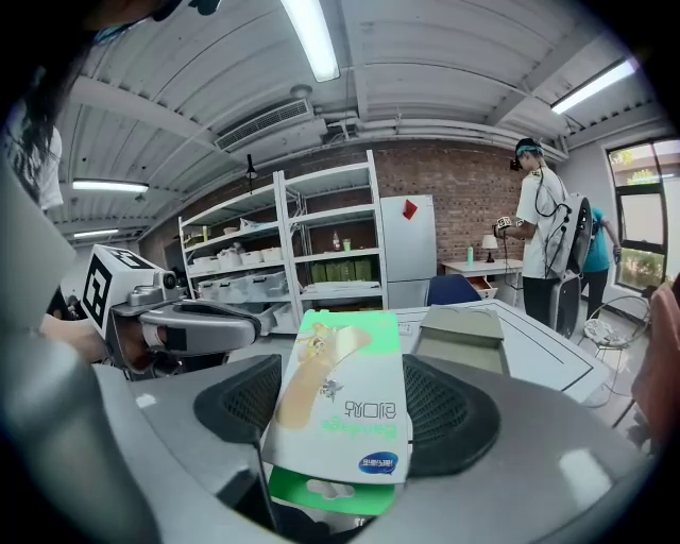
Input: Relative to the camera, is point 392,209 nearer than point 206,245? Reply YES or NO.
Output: YES
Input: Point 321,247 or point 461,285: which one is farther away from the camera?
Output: point 321,247
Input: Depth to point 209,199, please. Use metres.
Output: 2.49 m
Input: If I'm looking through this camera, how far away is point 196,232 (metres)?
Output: 2.15 m
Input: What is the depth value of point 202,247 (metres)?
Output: 1.99 m
